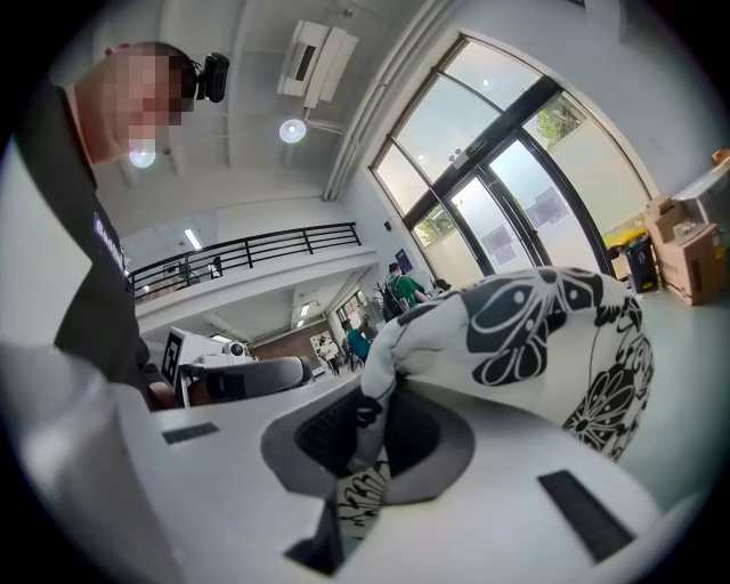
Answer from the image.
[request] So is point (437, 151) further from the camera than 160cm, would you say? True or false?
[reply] True.
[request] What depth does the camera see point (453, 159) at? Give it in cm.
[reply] Roughly 207.1cm.
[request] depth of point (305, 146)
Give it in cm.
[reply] Roughly 332.2cm.
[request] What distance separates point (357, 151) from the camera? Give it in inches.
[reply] Roughly 128.0in.
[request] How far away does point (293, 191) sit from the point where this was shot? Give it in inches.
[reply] Roughly 152.4in.
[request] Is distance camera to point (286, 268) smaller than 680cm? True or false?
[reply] True.
